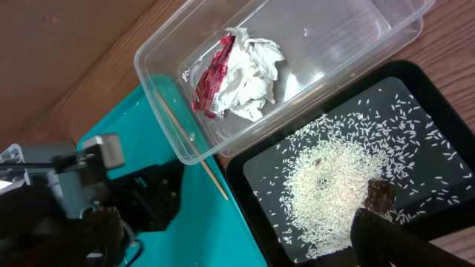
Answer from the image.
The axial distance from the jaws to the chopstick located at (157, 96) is 25.0 centimetres.
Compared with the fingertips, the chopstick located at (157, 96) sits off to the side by 10.9 centimetres left.
